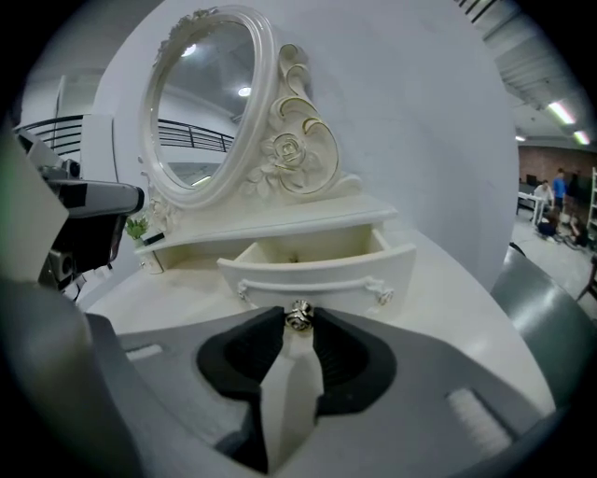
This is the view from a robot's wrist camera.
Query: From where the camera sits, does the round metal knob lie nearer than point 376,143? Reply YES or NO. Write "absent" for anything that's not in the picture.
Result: YES
